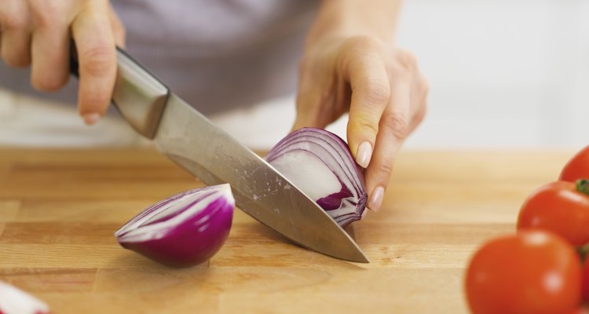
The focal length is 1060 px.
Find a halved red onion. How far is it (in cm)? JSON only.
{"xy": [182, 226], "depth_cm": 63.2}
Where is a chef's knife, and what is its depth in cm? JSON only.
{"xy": [224, 162], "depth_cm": 71.6}
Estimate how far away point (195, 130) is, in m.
0.737
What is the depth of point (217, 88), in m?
0.948
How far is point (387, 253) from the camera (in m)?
0.692
